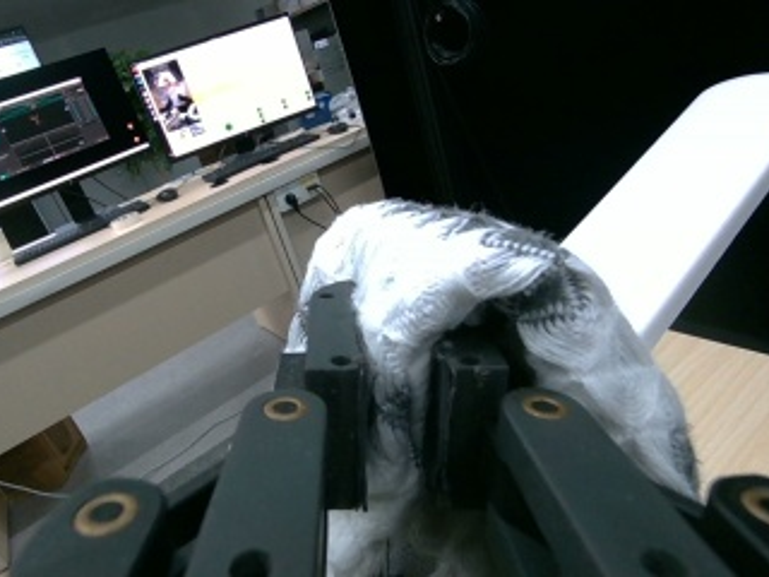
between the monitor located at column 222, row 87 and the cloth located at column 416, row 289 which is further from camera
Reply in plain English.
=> For the monitor located at column 222, row 87 versus the cloth located at column 416, row 289, the deeper object is the monitor.
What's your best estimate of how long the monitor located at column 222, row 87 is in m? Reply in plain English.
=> Tip to tip, the monitor located at column 222, row 87 measures about 0.592 m.
